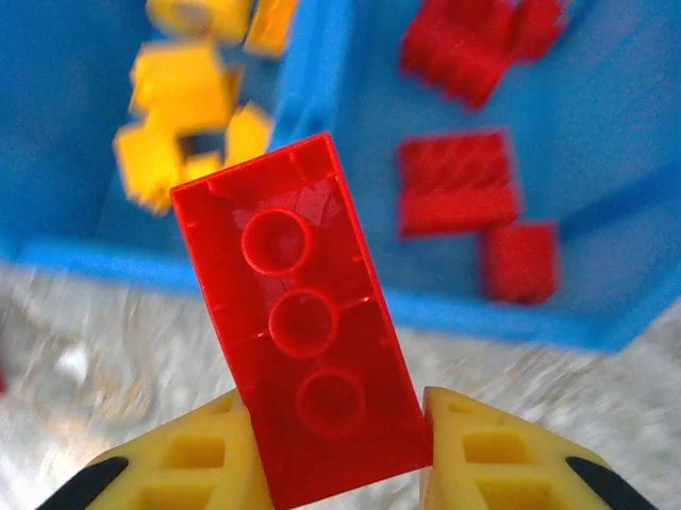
Q: I want to know how far the surface at (613, 272) is from the camera.
A: 12 cm
B: 8 cm
C: 27 cm
D: 18 cm
A: D
Q: From the camera, how far is the red brick at (306, 329)?
A: 90 cm
B: 41 cm
C: 8 cm
D: 19 cm
A: C
Q: Tell me the distance between the surface at (166, 421) and the blue bin at (319, 96).
A: 20 cm
B: 13 cm
C: 8 cm
D: 5 cm
A: A
